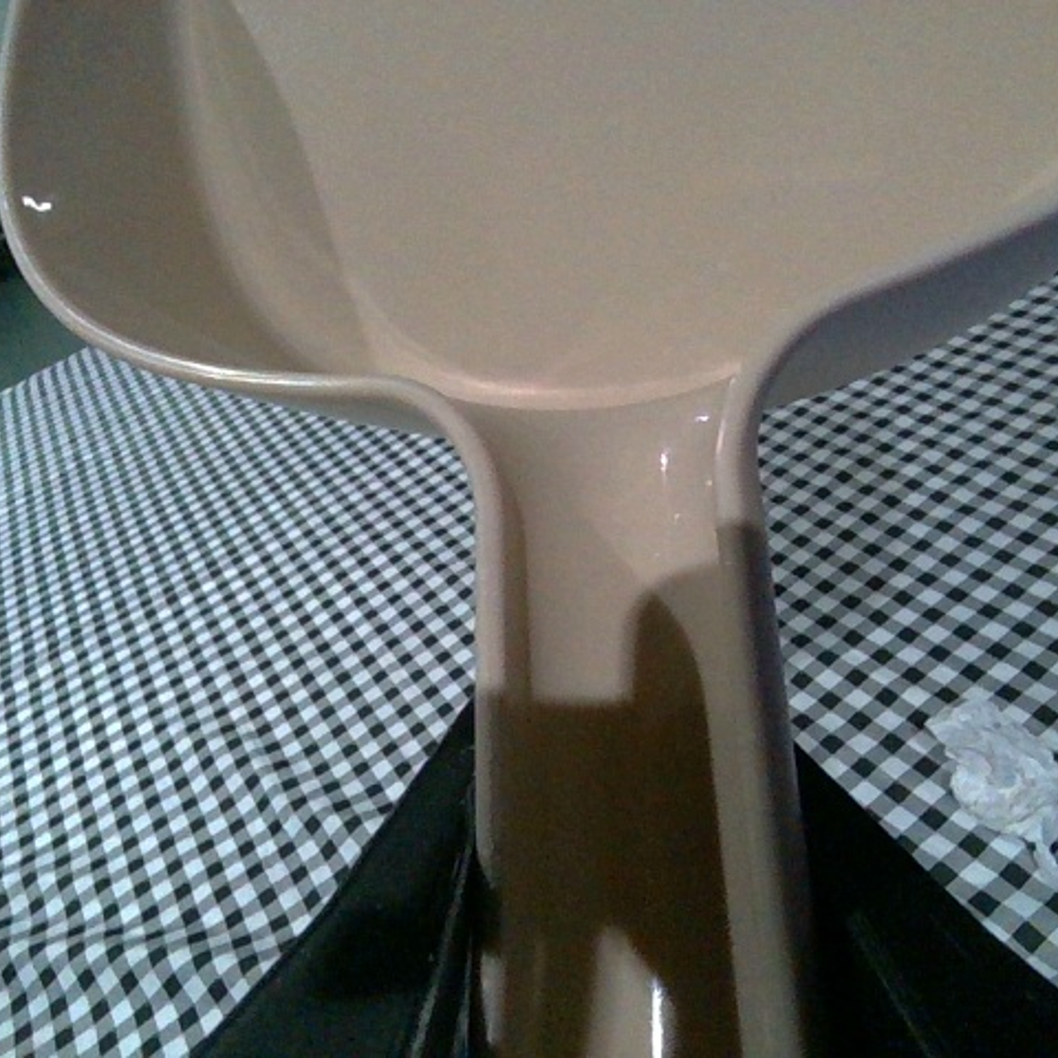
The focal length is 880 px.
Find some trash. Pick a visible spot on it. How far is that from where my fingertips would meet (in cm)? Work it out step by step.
Where the fingertips would meet: pixel (612, 726), depth: about 10.2 cm
Trash: pixel (1006, 770), depth: about 40.6 cm
Ahead = object depth - fingertip depth = 40.6 - 10.2 = 30.4 cm
Right of the fingertips: about 21.0 cm
Down from the fingertips: about 8.5 cm
Distance = sqrt(ahead^2 + right^2 + down^2) = sqrt(30.4^2 + 21.0^2 + 8.5^2) = 37.9 cm
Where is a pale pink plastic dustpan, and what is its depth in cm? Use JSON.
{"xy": [671, 197], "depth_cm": 16.2}
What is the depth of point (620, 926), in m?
0.080
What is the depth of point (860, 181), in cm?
15.1
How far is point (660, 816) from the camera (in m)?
0.082
